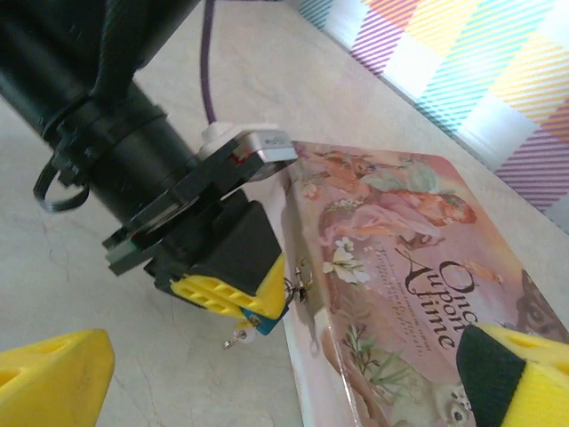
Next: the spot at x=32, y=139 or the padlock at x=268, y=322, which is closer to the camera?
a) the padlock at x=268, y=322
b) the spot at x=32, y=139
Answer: a) the padlock at x=268, y=322
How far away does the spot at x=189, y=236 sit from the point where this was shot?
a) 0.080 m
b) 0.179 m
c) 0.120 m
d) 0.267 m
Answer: b) 0.179 m
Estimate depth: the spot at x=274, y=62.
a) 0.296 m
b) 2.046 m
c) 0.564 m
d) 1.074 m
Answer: c) 0.564 m
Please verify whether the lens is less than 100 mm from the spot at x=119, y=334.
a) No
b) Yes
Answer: a) No
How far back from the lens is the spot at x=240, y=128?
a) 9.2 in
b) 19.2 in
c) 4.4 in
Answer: a) 9.2 in
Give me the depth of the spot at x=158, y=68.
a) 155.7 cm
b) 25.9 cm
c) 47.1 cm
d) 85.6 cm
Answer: c) 47.1 cm
